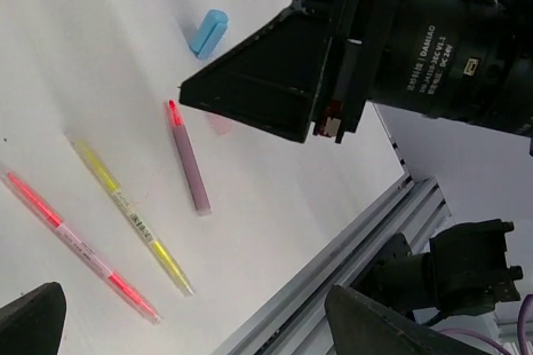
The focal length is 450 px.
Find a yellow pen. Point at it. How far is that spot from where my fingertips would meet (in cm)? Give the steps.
Where the fingertips would meet: at (199, 299), depth ≈ 14.9 cm
Yellow pen: at (85, 151), depth ≈ 32.4 cm
Ahead = object depth - fingertip depth = 32.4 - 14.9 = 17.5 cm
Right of the fingertips ≈ -8.6 cm
Down from the fingertips ≈ -8.5 cm
Distance = sqrt(ahead^2 + right^2 + down^2) = sqrt(17.5^2 + (-8.6)^2 + (-8.5)^2) = 21.3 cm
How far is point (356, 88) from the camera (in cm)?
21.3
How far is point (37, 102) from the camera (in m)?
0.312
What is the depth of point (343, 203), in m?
0.546
